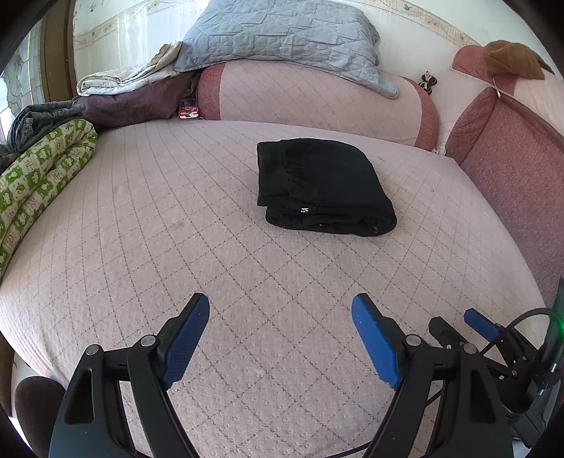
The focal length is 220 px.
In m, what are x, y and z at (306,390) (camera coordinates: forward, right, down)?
(0.146, 0.021, 0.129)

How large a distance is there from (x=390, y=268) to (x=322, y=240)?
0.095 metres

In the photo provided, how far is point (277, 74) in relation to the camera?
1.621ft

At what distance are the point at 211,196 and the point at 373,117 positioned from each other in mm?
530

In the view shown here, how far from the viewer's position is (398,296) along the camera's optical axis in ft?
0.708

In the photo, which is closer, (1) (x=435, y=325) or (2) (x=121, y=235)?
(1) (x=435, y=325)

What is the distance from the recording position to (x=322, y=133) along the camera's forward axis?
20.49 inches

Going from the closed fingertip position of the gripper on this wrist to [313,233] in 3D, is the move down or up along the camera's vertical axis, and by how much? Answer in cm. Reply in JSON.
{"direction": "up", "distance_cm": 3.8}

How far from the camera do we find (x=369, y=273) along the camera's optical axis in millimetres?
237

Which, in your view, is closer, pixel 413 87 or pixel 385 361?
pixel 385 361

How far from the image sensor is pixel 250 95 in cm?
52.6

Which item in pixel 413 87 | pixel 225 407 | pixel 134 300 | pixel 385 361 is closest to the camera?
pixel 385 361

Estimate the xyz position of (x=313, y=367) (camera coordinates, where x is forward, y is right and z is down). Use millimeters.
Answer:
(160, 28, 114)

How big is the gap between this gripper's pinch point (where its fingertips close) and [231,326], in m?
0.083

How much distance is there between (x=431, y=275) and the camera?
9.29 inches

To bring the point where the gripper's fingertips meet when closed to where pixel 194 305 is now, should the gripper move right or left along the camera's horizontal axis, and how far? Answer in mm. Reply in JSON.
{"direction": "left", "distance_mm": 42}

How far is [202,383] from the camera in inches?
5.56

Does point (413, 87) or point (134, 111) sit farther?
point (413, 87)

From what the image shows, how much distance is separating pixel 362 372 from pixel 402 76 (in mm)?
1030

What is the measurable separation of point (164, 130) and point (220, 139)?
0.663 feet

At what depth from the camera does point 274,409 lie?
5.26 inches

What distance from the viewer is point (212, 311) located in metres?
0.189

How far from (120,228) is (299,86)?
56.2cm

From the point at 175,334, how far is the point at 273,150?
274 millimetres

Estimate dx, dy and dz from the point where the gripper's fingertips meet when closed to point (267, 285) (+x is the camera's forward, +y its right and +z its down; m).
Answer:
(0.086, -0.014, 0.015)

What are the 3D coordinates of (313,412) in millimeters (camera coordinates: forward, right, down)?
(133, 26, 145)

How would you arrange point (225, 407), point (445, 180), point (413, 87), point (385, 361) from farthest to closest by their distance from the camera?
point (413, 87)
point (445, 180)
point (225, 407)
point (385, 361)
